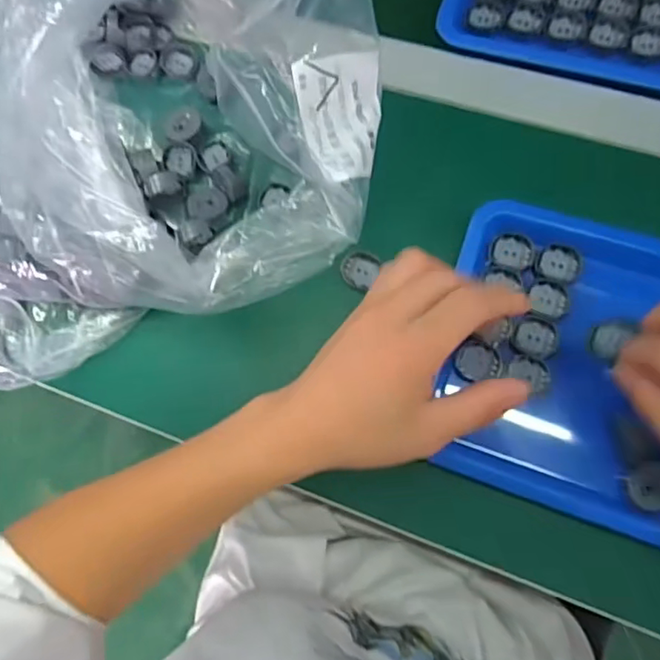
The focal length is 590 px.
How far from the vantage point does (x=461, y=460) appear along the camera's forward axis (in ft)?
1.212

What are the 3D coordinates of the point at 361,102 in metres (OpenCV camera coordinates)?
(0.019, -0.145, 0.364)

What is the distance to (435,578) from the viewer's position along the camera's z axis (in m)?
0.463

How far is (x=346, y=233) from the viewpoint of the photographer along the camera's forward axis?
366mm

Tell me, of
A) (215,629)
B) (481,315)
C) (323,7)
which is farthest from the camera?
(215,629)

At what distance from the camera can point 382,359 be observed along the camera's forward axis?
0.287 meters

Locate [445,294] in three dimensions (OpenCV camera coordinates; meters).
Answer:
(0.055, -0.019, 0.286)

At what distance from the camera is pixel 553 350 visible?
384mm

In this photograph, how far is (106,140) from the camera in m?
0.333

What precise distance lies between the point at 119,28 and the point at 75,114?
0.153 m

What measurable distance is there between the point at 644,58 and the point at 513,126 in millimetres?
100

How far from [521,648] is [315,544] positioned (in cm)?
16.7

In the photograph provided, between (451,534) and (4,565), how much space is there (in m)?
0.260

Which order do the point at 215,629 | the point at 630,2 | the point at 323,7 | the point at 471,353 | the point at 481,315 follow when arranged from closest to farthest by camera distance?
the point at 481,315, the point at 323,7, the point at 215,629, the point at 471,353, the point at 630,2

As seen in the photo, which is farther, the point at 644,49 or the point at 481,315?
the point at 644,49

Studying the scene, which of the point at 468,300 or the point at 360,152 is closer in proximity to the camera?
the point at 468,300

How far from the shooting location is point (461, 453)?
14.53 inches

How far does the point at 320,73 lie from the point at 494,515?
0.947ft

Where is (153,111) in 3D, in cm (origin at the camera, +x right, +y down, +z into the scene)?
(-14.0, -17.5, 45.1)

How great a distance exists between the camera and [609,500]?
1.181 feet

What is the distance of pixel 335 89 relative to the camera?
351 mm

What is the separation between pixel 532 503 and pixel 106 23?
0.450m

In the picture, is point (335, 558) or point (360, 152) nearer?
point (360, 152)
